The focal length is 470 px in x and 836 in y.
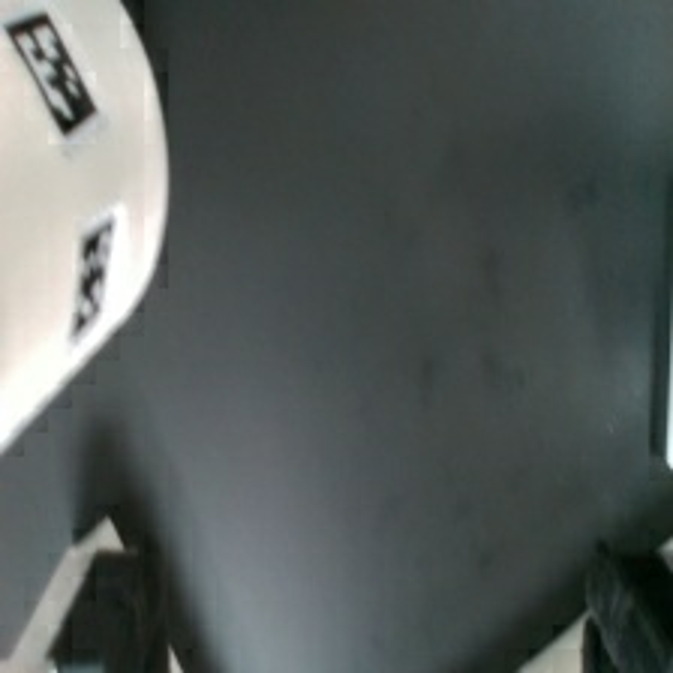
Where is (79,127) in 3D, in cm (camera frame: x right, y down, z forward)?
(-7.4, -3.2, 13.4)

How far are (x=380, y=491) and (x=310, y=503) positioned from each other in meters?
0.033

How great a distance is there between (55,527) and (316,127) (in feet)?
0.510

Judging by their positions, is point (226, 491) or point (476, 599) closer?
point (226, 491)

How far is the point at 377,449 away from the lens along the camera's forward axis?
22.4 cm

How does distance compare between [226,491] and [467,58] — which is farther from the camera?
[226,491]

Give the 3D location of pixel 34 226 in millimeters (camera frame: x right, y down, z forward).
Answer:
(-73, -14, 114)

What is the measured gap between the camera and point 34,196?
0.376 ft

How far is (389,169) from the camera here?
0.651 ft

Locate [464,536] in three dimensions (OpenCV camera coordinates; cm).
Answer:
(6.2, 5.8, 23.9)

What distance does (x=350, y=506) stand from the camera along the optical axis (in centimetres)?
22.9

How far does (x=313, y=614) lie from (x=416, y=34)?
0.161 meters

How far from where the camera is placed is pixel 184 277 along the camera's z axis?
0.653 feet

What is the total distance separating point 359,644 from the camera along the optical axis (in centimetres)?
24.5

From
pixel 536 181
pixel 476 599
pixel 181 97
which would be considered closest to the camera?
pixel 181 97

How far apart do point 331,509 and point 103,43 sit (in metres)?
0.144

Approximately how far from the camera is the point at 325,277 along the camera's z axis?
0.205 m

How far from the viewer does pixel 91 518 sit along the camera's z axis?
0.217 m

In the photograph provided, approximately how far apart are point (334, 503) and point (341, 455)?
0.015 metres

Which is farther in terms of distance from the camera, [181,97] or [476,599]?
[476,599]

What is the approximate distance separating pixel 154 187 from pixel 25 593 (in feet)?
0.440

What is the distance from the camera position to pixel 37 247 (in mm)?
115

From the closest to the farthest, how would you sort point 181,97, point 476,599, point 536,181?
point 181,97, point 536,181, point 476,599
